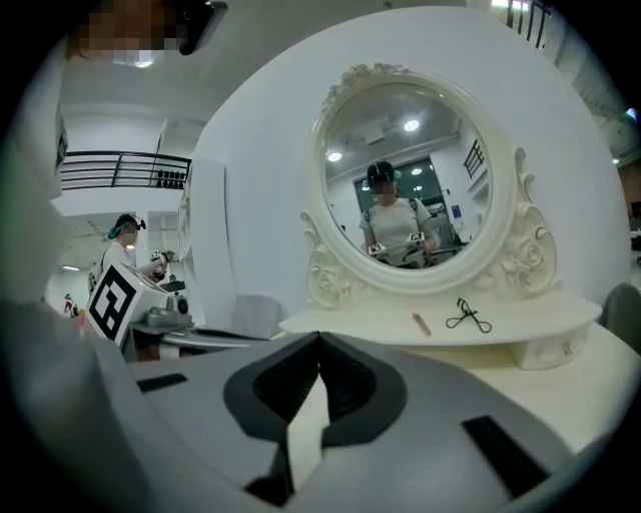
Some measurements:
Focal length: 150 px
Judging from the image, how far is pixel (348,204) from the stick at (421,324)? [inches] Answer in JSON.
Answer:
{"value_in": 13.7}
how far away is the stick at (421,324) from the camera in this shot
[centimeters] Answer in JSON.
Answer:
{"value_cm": 25.5}
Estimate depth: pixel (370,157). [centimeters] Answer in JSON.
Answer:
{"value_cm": 37.2}
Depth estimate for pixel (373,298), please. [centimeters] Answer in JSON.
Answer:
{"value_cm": 37.1}
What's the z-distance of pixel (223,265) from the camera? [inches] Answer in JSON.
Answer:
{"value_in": 31.2}
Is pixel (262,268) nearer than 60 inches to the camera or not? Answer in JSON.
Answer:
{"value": true}
